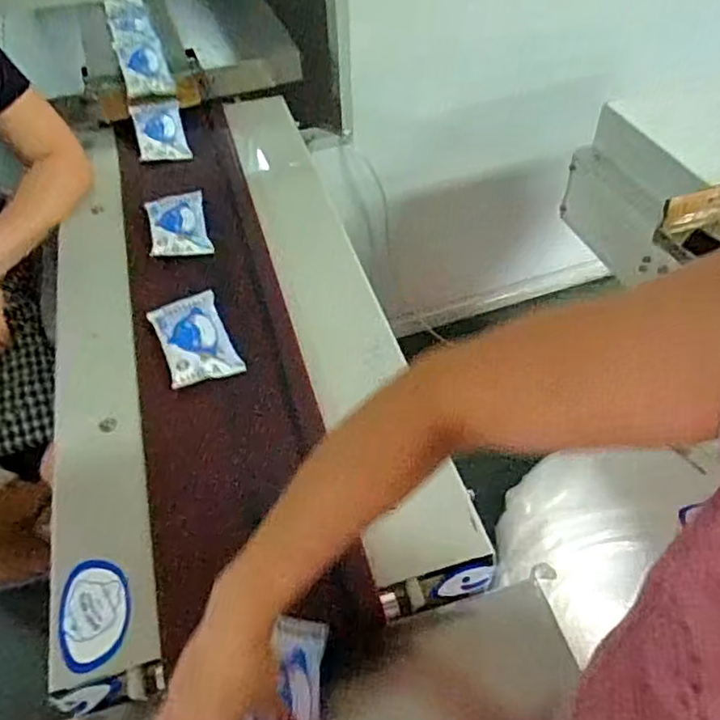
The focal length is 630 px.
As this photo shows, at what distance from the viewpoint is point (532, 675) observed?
2.169 ft

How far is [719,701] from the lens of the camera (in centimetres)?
27.2

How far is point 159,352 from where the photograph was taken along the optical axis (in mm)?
753

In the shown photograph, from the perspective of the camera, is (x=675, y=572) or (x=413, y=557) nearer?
(x=675, y=572)

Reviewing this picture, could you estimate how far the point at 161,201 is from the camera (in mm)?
933

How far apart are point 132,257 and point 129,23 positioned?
1.804 ft

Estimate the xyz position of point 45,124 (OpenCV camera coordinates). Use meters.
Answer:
(-0.440, -0.330, 0.877)

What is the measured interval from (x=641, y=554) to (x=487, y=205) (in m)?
1.067

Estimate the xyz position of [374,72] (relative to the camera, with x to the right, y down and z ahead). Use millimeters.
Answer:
(27, -547, 1192)

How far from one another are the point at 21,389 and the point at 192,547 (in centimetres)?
44.6

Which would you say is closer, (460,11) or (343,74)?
(460,11)

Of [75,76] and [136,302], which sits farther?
[75,76]

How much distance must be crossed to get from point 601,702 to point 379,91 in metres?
1.122

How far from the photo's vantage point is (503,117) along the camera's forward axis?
1.411 m

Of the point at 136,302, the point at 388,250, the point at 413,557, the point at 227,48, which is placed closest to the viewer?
the point at 413,557

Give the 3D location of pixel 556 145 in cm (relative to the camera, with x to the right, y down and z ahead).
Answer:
(49.2, -53.7, 156.6)

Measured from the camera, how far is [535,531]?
0.871m

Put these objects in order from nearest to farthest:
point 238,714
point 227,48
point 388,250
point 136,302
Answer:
1. point 238,714
2. point 136,302
3. point 227,48
4. point 388,250

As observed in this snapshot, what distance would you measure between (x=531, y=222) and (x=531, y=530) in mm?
1096

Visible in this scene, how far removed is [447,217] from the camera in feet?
5.434

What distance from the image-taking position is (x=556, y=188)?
1.698 metres

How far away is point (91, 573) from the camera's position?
595 millimetres

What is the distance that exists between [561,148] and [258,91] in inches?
32.68
